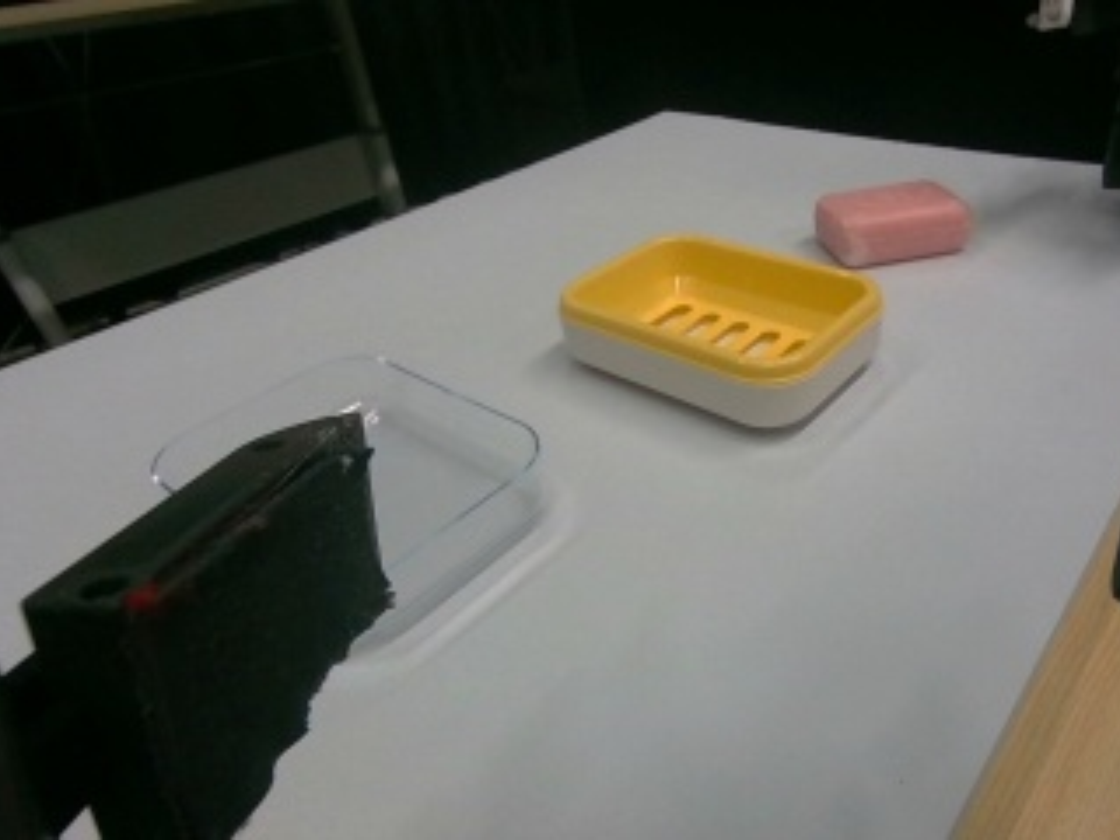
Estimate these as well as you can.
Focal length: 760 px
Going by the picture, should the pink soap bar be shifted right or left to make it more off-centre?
right
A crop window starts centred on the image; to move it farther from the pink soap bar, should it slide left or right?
left
